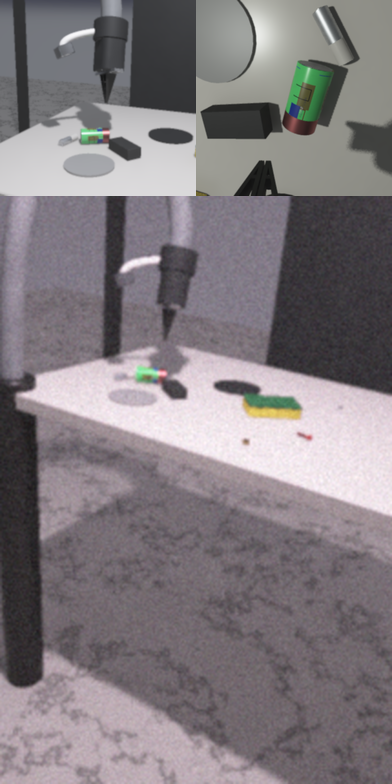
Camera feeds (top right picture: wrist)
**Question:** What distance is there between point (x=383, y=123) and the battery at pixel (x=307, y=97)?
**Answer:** My estimate is 82 mm.

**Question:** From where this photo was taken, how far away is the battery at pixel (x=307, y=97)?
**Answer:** 162 mm from the camera.

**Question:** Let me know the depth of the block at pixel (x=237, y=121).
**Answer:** Maybe 197 mm.

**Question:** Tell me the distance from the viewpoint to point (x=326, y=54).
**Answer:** Roughly 180 mm.

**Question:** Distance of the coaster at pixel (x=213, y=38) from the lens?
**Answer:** I'd say 197 mm.

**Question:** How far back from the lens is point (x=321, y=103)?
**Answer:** Looks like 169 mm.

